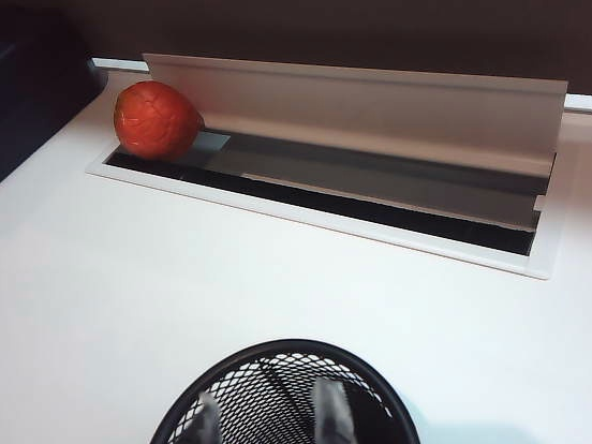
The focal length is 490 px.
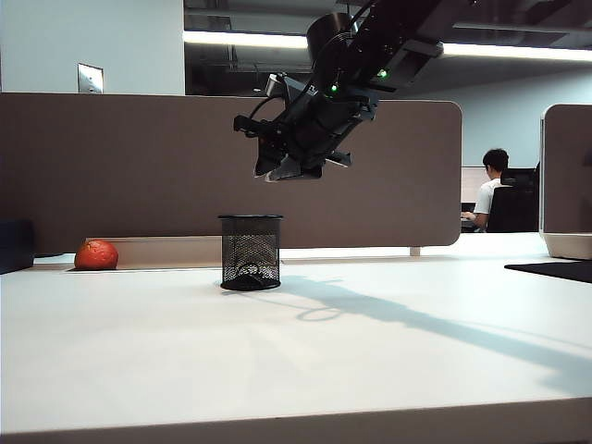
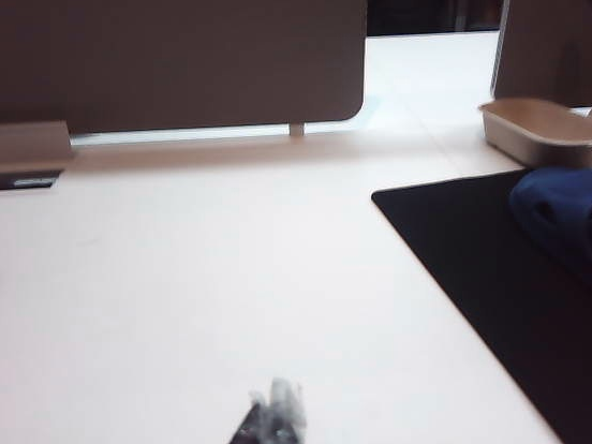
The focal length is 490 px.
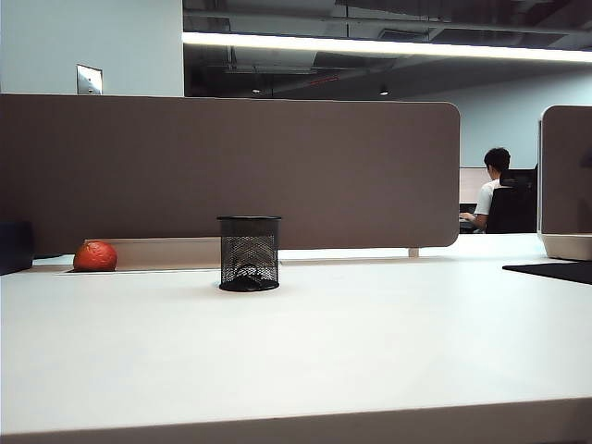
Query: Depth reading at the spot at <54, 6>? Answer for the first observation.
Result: 0.535 m.
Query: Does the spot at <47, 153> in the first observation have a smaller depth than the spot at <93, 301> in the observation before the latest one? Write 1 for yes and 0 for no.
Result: 0
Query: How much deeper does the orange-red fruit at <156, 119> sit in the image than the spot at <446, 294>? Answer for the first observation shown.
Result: 0.142 m.
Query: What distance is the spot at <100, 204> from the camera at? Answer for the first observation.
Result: 0.445 m.
